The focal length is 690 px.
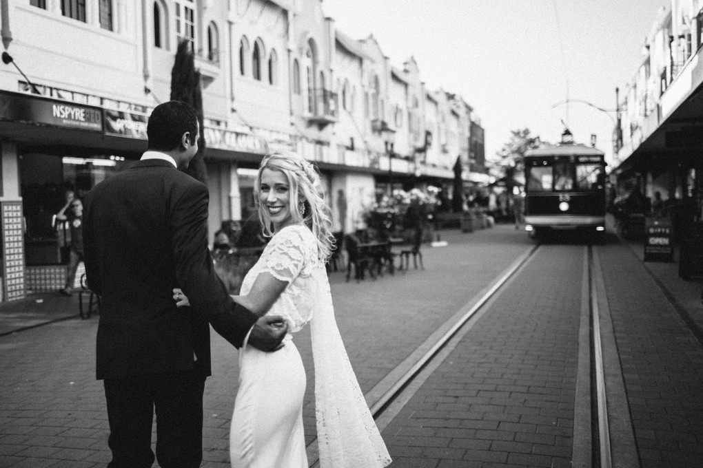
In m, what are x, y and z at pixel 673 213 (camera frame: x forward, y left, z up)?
(20.88, -9.69, 0.61)

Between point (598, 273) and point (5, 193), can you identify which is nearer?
point (5, 193)

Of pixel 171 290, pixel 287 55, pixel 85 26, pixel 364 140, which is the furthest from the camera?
pixel 364 140

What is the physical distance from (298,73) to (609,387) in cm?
2074

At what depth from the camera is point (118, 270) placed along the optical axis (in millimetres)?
2602

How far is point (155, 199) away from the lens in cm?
255

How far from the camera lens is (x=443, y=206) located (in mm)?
42406

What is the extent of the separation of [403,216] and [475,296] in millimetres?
14074

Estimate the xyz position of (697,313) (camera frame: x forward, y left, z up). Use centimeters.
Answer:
(921, -460, -106)

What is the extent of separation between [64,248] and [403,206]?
557 inches

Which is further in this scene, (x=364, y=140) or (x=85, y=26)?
(x=364, y=140)

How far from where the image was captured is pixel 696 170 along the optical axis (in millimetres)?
21391

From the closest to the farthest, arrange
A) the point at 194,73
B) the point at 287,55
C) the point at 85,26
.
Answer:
the point at 194,73 → the point at 85,26 → the point at 287,55

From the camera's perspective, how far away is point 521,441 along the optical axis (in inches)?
179

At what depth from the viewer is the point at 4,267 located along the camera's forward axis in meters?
11.9

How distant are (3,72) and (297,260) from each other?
1081 centimetres

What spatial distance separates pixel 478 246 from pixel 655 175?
16320 millimetres

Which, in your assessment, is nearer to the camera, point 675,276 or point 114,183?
point 114,183

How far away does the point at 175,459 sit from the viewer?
2688 millimetres

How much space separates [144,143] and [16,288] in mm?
3754

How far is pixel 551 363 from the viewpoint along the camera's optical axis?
265 inches

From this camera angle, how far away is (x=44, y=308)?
11148 millimetres

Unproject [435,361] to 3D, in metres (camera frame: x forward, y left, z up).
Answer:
(6.92, -0.84, -1.28)
